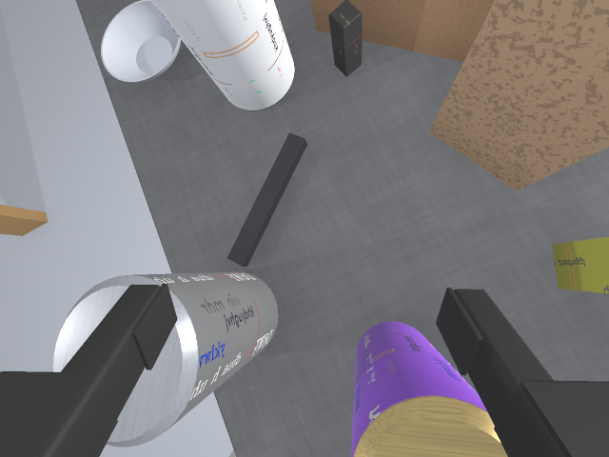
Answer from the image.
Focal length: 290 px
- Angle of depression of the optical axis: 77 degrees
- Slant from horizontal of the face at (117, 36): 46 degrees
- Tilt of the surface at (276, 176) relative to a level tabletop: 0 degrees
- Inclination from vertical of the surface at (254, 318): 0 degrees
